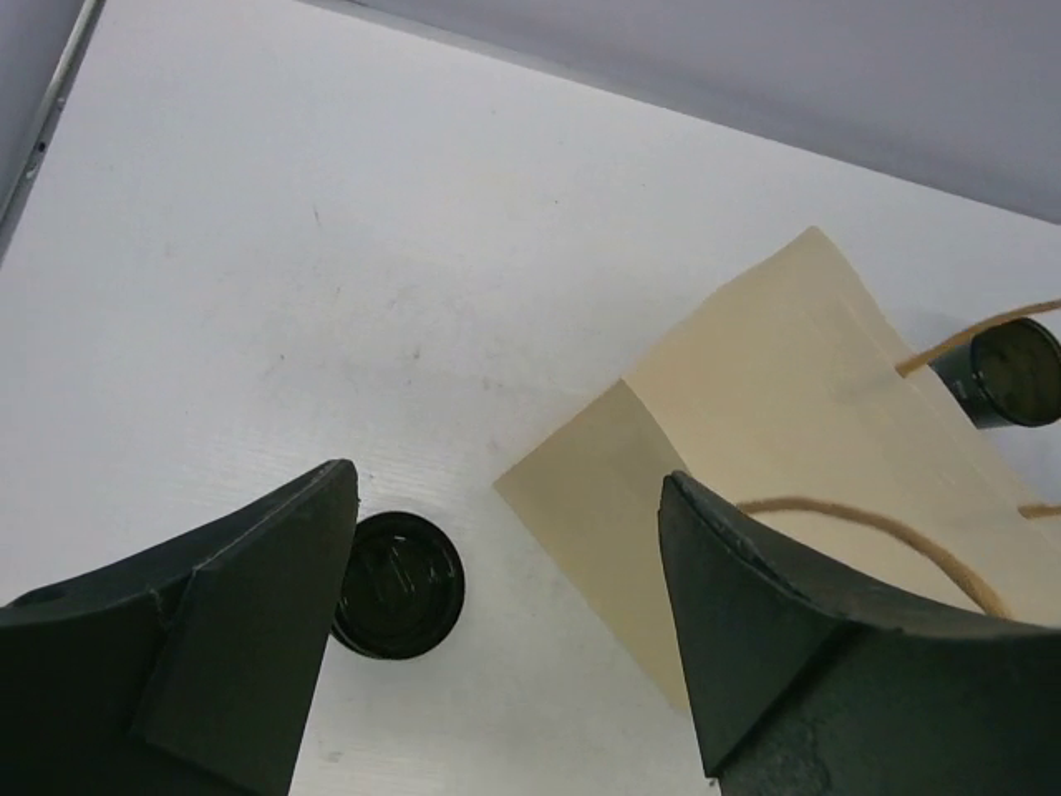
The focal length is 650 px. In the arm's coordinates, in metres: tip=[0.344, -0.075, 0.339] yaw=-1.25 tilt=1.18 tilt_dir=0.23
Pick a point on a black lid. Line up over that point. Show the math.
Black lid: at (400, 606)
Spot straight below the gripper: (420, 552)
Error right in the image ≈ -0.011 m
Error up in the image ≈ -0.034 m
Image right, in the arm's axes = (cos(yaw), sin(yaw)) = (cos(-1.25), sin(-1.25)) = (0.315, -0.949)
Image up, in the arm's axes = (-sin(yaw), cos(yaw)) = (0.949, 0.315)
Move = error right * image right + error up * image up = -0.011 * (0.315, -0.949) + (-0.034) * (0.949, 0.315) = (-0.036, 0.000) m
Target = tip + move = (0.344, -0.075) + (-0.036, 0.000) = (0.308, -0.075) m
Length of the move = sqrt((-0.036)^2 + 0.000^2) = 0.036 m
Already lined up (within 0.02 m)? 0.036 >= 0.02, so no
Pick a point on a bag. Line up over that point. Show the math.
Bag: at (786, 397)
Spot straight below the gripper: (420, 552)
Error right in the image ≈ 0.119 m
Error up in the image ≈ 0.047 m
Image right, in the arm's axes = (cos(yaw), sin(yaw)) = (cos(-1.25), sin(-1.25)) = (0.315, -0.949)
Image up, in the arm's axes = (-sin(yaw), cos(yaw)) = (0.949, 0.315)
Move = error right * image right + error up * image up = 0.119 * (0.315, -0.949) + 0.047 * (0.949, 0.315) = (0.082, -0.098) m
Target = tip + move = (0.344, -0.075) + (0.082, -0.098) = (0.426, -0.173) m
Length of the move = sqrt(0.082^2 + (-0.098)^2) = 0.128 m
Already lined up (within 0.02 m)? 0.128 >= 0.02, so no
